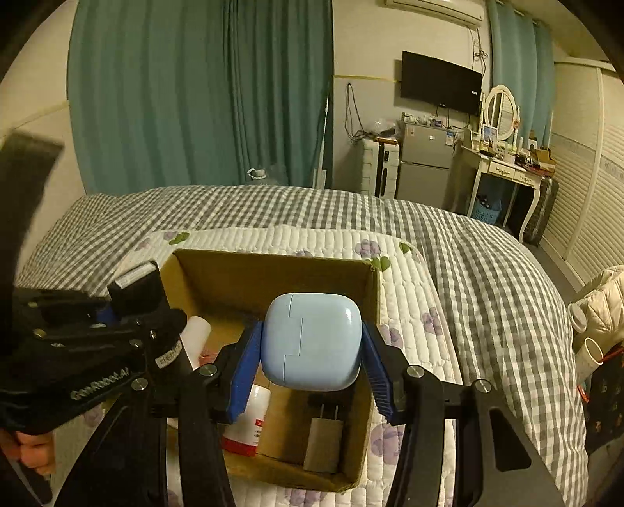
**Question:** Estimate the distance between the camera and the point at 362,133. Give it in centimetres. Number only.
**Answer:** 182

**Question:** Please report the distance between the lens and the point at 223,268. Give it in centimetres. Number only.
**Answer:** 25

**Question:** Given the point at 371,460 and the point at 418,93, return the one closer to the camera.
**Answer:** point at 371,460

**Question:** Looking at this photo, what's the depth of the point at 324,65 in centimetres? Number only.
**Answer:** 157

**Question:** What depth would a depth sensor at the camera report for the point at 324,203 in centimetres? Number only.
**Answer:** 49

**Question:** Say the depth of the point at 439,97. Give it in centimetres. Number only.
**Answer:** 144

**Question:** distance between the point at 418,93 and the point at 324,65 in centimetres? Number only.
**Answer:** 83

